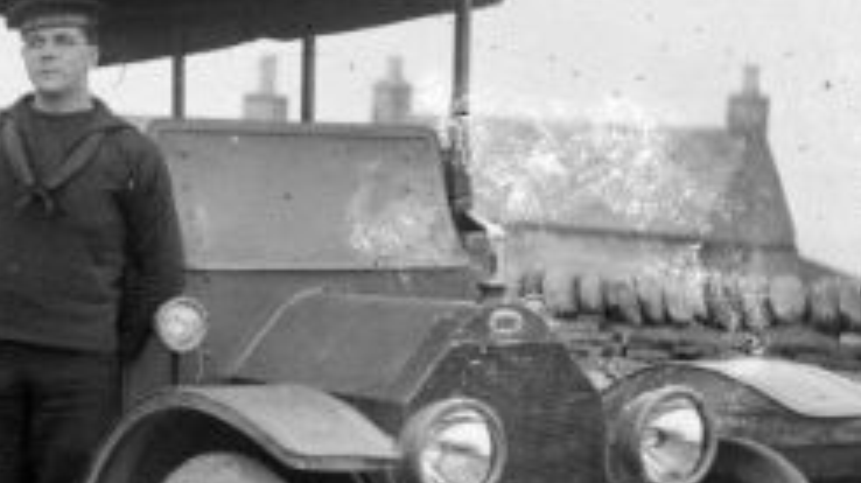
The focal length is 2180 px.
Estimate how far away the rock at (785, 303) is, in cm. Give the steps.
Endpoints: (787, 275), (787, 324)
True span ~ 20.9 cm
Span in the image = 324 - 275 = 49 px
Distance from the camera = focal length * true span / span in the image = 2180 * 20.9 / 49 = 929.8 cm
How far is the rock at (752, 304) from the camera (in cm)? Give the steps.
Endpoints: (752, 276), (755, 333)
True span ~ 24.7 cm
Span in the image = sqrt((755 - 752)**2 + (333 - 276)**2) = 57 px
Distance from the camera = focal length * true span / span in the image = 2180 * 24.7 / 57 = 944.7 cm
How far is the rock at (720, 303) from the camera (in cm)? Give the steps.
Endpoints: (719, 275), (725, 330)
True span ~ 23.5 cm
Span in the image = sqrt((725 - 719)**2 + (330 - 275)**2) = 55 px
Distance from the camera = focal length * true span / span in the image = 2180 * 23.5 / 55 = 931.5 cm
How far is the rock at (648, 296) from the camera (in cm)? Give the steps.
Endpoints: (646, 274), (655, 324)
True span ~ 21.7 cm
Span in the image = sqrt((655 - 646)**2 + (324 - 274)**2) = 51 px
Distance from the camera = focal length * true span / span in the image = 2180 * 21.7 / 51 = 927.6 cm
